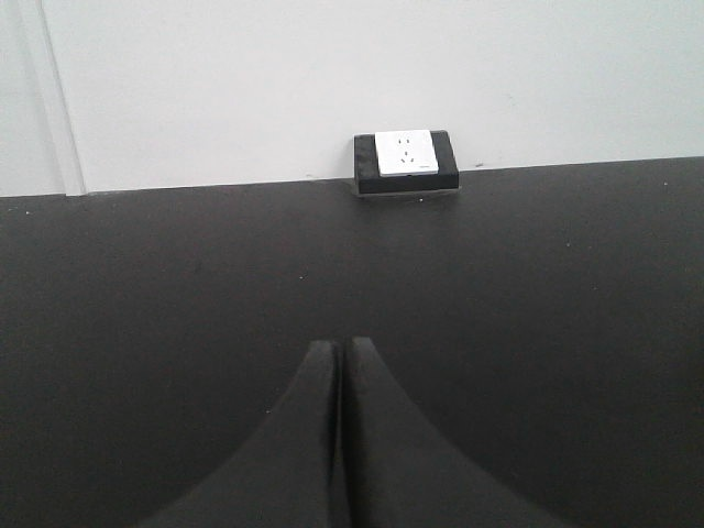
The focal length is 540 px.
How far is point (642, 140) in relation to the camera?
0.88m

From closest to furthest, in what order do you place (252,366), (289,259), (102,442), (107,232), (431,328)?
(102,442)
(252,366)
(431,328)
(289,259)
(107,232)

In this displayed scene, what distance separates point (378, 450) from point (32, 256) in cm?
63.1

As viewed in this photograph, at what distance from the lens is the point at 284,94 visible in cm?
81.3

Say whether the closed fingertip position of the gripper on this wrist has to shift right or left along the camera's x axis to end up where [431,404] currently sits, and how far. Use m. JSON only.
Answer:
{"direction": "right", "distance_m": 0.059}

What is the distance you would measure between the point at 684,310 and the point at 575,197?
298 mm

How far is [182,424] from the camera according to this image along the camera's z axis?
34.8 cm

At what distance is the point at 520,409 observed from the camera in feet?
1.15

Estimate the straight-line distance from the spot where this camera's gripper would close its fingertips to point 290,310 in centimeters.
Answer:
36.1

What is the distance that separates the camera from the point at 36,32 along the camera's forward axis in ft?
2.45

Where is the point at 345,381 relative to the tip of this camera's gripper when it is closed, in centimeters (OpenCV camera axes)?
(0.1, -0.4, -1.8)

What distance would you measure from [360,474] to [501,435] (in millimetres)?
276

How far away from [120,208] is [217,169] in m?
0.17

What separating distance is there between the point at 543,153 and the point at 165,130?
1.942 feet

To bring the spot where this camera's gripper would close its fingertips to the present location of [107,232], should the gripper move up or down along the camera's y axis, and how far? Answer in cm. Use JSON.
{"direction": "up", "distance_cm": 3.9}

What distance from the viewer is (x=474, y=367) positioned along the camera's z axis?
1.288 feet

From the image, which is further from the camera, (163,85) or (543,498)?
(163,85)

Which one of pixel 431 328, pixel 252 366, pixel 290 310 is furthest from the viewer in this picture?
pixel 290 310

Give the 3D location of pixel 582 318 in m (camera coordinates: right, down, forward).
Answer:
(0.198, 0.064, 0.450)

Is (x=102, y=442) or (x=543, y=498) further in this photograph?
(x=102, y=442)

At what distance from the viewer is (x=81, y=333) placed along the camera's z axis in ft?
1.49

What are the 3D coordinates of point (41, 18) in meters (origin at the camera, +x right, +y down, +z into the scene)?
(-0.404, -0.300, 0.741)

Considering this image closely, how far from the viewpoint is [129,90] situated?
793mm

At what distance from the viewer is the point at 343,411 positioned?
0.352 ft

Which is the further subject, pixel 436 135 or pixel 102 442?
pixel 436 135

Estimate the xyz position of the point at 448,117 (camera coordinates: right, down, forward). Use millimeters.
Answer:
(167, -190, 846)

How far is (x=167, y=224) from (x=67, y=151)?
0.846 feet
